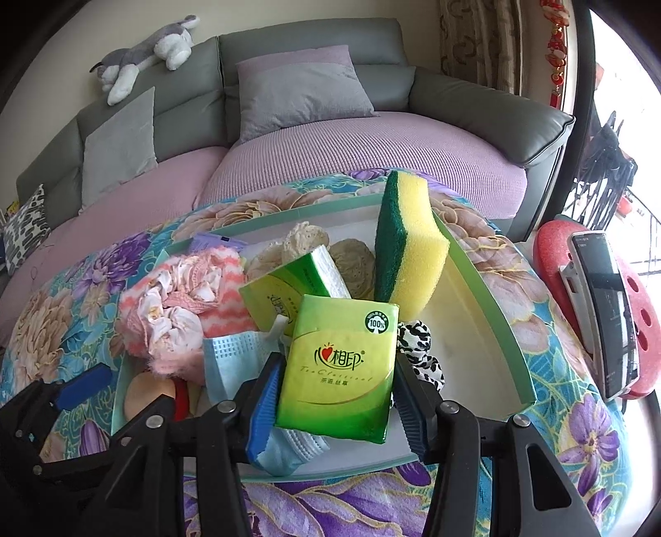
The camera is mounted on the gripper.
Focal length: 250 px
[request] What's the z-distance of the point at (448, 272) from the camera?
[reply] 19.8cm
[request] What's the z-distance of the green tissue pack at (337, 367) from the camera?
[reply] 10.1cm
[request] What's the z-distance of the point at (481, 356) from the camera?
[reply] 15.0cm
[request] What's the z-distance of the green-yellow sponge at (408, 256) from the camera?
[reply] 12.7cm
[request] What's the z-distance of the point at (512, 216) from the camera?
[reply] 55.6cm
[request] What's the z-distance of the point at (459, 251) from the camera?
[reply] 18.5cm
